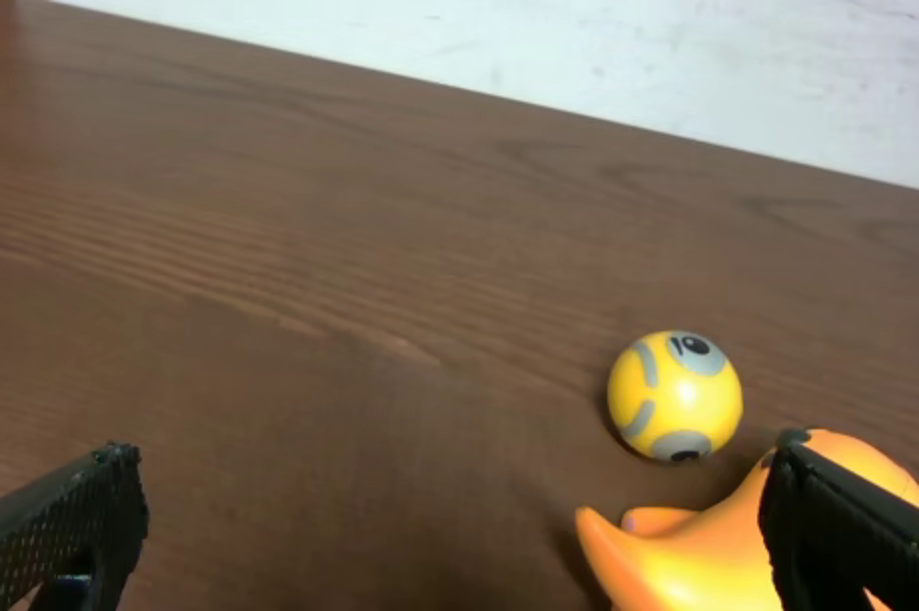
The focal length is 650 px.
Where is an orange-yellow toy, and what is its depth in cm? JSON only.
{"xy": [686, 560], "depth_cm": 20.2}
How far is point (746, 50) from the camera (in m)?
0.554
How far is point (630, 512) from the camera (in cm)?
26.7
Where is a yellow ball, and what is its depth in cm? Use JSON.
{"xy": [672, 380], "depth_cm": 27.3}
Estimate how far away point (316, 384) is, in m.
0.312
